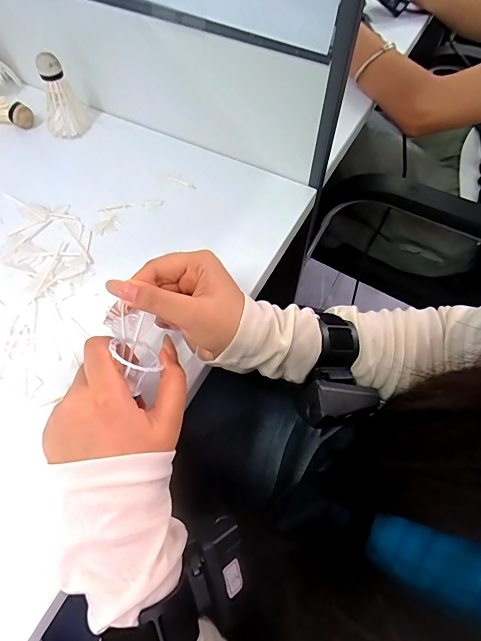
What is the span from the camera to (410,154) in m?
0.631

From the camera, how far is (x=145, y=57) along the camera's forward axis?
41.8cm

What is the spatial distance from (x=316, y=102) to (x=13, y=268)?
33.8 centimetres

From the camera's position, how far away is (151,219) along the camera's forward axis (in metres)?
0.418

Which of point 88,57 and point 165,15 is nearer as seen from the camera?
point 165,15

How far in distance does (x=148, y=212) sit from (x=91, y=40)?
217 mm

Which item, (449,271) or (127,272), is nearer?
(127,272)

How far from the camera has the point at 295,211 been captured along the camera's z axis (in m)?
0.463

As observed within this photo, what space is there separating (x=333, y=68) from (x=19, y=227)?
34.7cm

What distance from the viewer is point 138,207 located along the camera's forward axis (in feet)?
1.362

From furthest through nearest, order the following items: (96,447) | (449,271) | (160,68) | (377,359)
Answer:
(449,271) → (160,68) → (377,359) → (96,447)

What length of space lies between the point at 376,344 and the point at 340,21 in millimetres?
264

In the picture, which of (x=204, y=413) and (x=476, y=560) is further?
(x=204, y=413)

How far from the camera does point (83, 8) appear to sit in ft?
1.341

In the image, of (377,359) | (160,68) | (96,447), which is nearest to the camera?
(96,447)

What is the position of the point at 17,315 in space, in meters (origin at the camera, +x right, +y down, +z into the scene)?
(-0.205, -0.004, 0.348)

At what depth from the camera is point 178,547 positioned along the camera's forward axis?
255 millimetres

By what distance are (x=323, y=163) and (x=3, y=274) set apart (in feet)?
1.151

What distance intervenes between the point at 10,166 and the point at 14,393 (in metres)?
0.298

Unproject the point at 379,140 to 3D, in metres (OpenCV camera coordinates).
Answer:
(0.247, -0.319, 0.670)

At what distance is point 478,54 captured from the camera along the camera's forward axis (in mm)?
758

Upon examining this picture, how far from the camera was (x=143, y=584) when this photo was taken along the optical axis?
225mm

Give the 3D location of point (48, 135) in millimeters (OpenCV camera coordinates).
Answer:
(-246, -237, 484)
